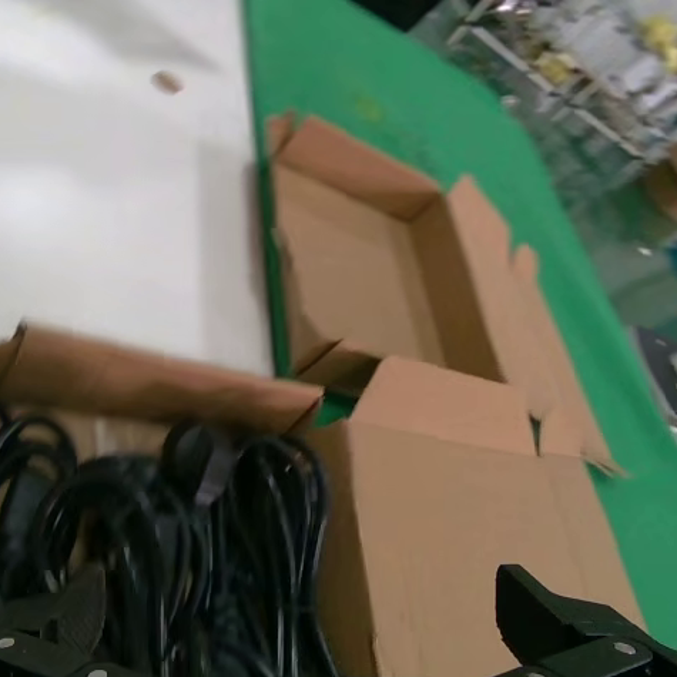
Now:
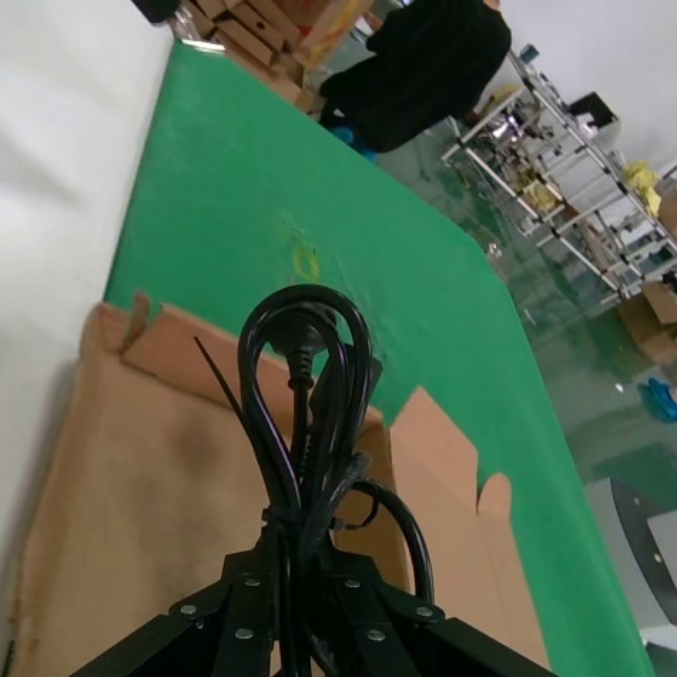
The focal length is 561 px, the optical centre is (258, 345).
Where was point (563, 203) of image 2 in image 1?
[578, 72]
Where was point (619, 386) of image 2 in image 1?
[645, 251]
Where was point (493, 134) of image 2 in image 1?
[500, 9]
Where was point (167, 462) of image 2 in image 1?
[317, 216]
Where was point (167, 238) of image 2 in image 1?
[277, 91]
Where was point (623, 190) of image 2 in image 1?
[640, 49]
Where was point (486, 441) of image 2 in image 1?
[516, 231]
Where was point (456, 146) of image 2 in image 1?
[461, 27]
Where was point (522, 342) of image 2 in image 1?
[540, 169]
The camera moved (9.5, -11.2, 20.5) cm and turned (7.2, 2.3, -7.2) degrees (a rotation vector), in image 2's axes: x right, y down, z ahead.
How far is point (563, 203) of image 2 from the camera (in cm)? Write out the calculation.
Same point in image 1: (578, 72)
Lens distortion: small
Without the rotation = (578, 72) rotated by (-7.2, -2.3, 7.2) degrees = (560, 196)
Parallax in y = 196 - 203 = -7 px, too small to triangulate
Depth by eye ≈ 431.1 cm
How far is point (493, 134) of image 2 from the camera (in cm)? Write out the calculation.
Same point in image 1: (500, 9)
Lens distortion: small
Without the rotation = (500, 9) rotated by (-7.2, -2.3, 7.2) degrees = (493, 131)
Parallax in y = 131 - 134 = -3 px, too small to triangulate
Depth by eye ≈ 450.7 cm
